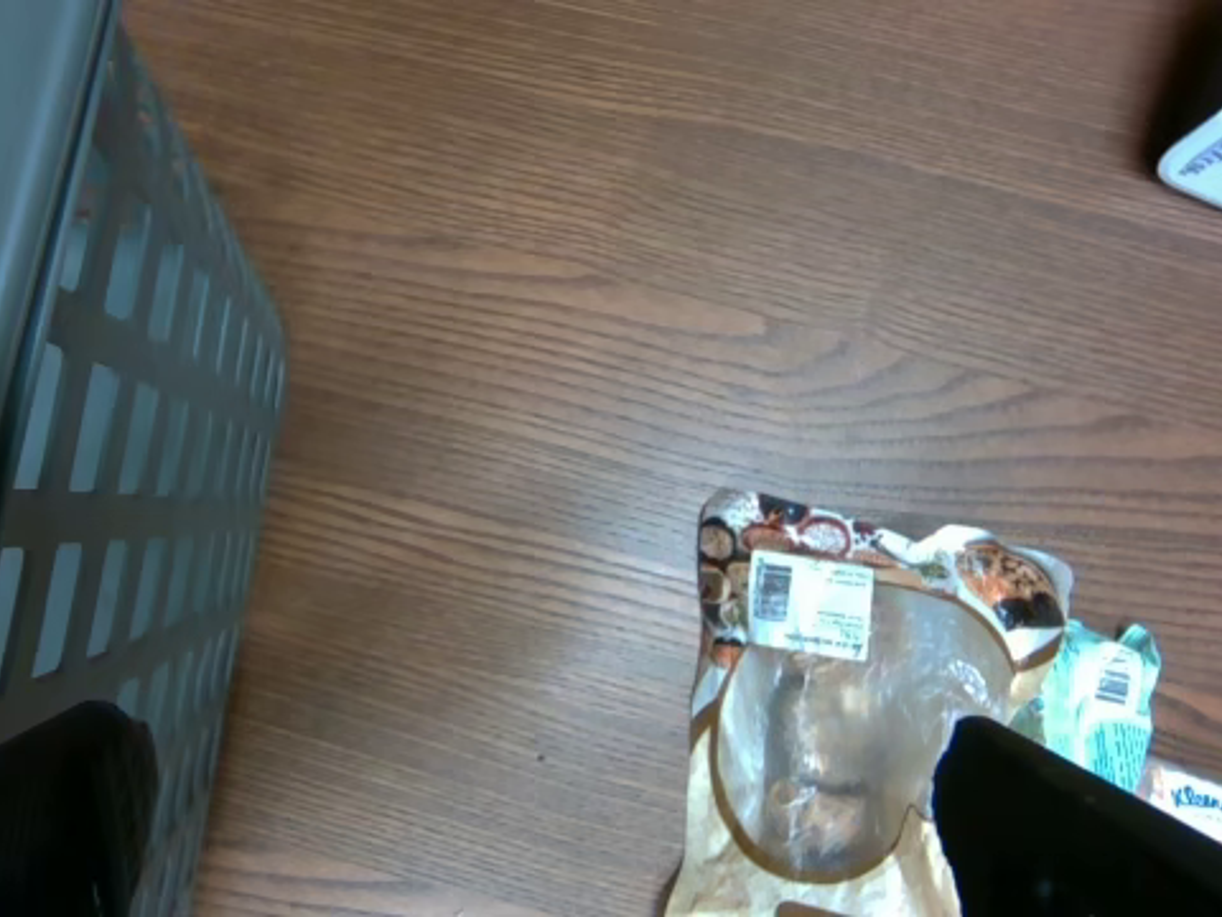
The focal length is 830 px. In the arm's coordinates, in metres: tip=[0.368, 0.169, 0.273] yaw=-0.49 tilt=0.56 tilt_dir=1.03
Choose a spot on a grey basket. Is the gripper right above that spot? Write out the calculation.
Grey basket: pixel (6, 342)
Spot straight below the gripper: (516, 601)
Gap right in the picture ≈ -0.068 m
Gap up in the picture ≈ 0.049 m
Picture right, in the arm's axes = (cos(yaw), sin(yaw)) = (cos(-0.49), sin(-0.49)) = (0.882, -0.471)
Picture up, in the arm's axes = (-sin(yaw), cos(yaw)) = (0.471, 0.882)
Move = gap right × picture right + gap up × picture up = -0.068 × (0.882, -0.471) + 0.049 × (0.471, 0.882) = (-0.037, 0.075) m
Goal = tip + move = (0.368, 0.169) + (-0.037, 0.075) = (0.331, 0.244) m
Length of the move = √((-0.037)² + 0.075²) = 0.084 m
Lined up (within 0.02 m)? 0.084 ≥ 0.02, so no
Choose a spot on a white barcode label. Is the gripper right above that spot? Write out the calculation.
White barcode label: pixel (808, 594)
Spot straight below the gripper: (516, 601)
Gap right in the picture ≈ 0.120 m
Gap up in the picture ≈ 0.005 m
Picture right, in the arm's axes = (cos(yaw), sin(yaw)) = (cos(-0.49), sin(-0.49)) = (0.882, -0.471)
Picture up, in the arm's axes = (-sin(yaw), cos(yaw)) = (0.471, 0.882)
Move = gap right × picture right + gap up × picture up = 0.120 × (0.882, -0.471) + 0.005 × (0.471, 0.882) = (0.108, -0.052) m
Goal = tip + move = (0.368, 0.169) + (0.108, -0.052) = (0.476, 0.117) m
Length of the move = √(0.108² + (-0.052)²) = 0.120 m
Lined up (within 0.02 m)? 0.120 ≥ 0.02, so no
